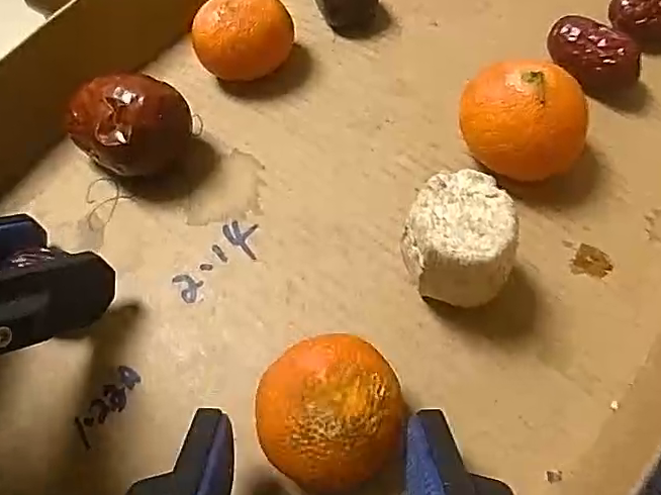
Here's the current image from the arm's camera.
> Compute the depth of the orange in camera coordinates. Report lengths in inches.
4.4 inches
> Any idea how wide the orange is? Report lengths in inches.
1.2 inches
